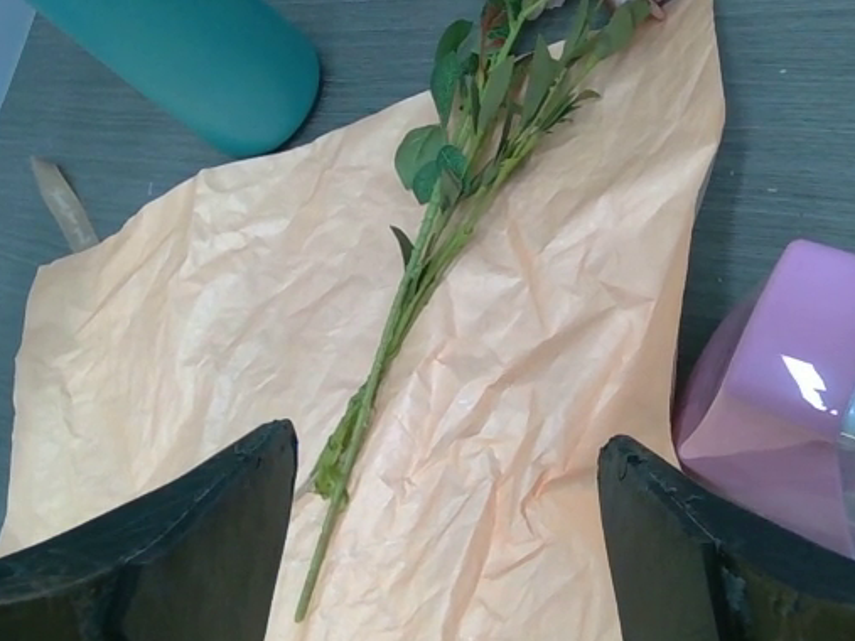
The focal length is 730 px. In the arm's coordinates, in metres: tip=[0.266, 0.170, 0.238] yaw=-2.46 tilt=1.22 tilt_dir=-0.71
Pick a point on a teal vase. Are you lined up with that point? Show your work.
Teal vase: at (167, 19)
Going straight down, the gripper lands at: (662, 520)
Error right in the image: about -0.222 m
Error up in the image: about 0.269 m
Image right, in the arm's axes = (cos(yaw), sin(yaw)) = (cos(-2.46), sin(-2.46)) = (-0.777, -0.630)
Image up, in the arm's axes = (-sin(yaw), cos(yaw)) = (0.630, -0.777)
Move = error right * image right + error up * image up = -0.222 * (-0.777, -0.630) + 0.269 * (0.630, -0.777) = (0.342, -0.069) m
Target = tip + move = (0.266, 0.170) + (0.342, -0.069) = (0.608, 0.101) m
Distance to move = sqrt(0.342^2 + (-0.069)^2) = 0.349 m
Lined up (within 0.02 m)? 0.349 >= 0.02, so no
